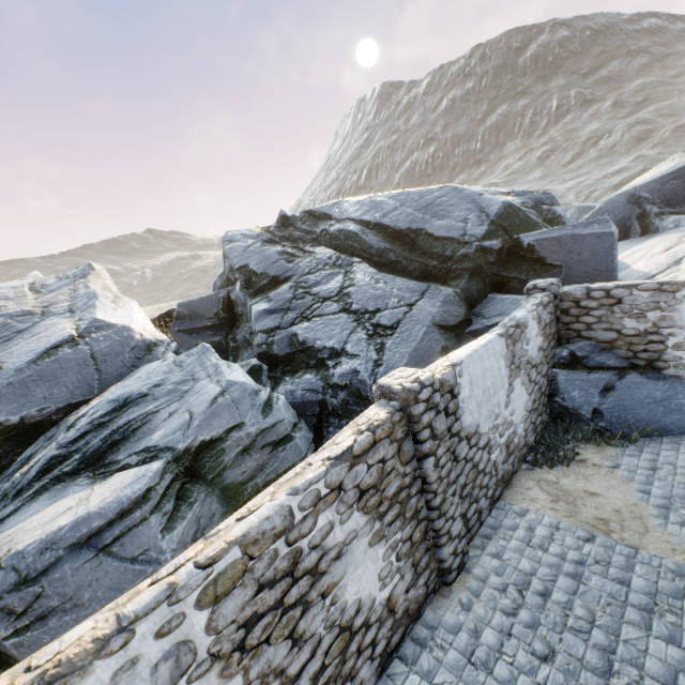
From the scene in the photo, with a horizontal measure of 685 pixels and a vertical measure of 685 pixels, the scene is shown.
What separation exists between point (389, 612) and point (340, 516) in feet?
5.78

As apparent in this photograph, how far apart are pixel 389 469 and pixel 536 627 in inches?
110

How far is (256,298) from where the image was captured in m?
12.5

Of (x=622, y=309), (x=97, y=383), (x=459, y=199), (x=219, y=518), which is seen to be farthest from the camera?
(x=459, y=199)

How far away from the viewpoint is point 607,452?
699 cm

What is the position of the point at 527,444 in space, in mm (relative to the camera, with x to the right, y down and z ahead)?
(3961, 2193, 7348)

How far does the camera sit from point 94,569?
4961mm

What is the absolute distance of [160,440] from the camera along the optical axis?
6.59m

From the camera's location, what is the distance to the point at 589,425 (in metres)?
7.64

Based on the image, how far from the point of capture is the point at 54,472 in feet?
22.6

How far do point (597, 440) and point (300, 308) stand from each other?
8.18m

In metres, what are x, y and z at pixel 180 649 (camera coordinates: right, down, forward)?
(-1.24, 2.35, 2.63)

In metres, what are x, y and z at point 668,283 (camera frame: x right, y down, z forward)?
(6.69, -1.22, 7.03)

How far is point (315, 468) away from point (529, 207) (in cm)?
1377

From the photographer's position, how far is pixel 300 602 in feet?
11.1

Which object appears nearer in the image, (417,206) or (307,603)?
(307,603)

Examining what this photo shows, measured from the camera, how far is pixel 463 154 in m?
69.0

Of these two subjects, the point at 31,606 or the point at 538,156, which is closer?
the point at 31,606

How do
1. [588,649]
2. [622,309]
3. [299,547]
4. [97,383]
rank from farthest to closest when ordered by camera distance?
[97,383] → [622,309] → [588,649] → [299,547]

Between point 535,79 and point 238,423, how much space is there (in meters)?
89.9

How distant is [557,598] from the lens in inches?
182

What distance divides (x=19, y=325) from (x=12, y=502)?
716cm
